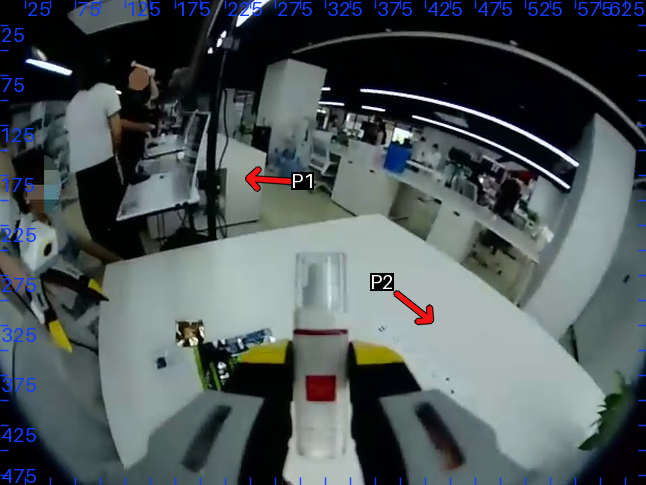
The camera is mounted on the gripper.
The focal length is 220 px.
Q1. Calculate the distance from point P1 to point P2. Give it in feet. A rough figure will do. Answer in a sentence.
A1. A string stretched from point P1 to point P2 would measure 7 ft.

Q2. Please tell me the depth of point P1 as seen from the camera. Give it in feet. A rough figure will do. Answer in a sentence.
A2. Along the camera's viewing axis, point P1 is 7 ft out.

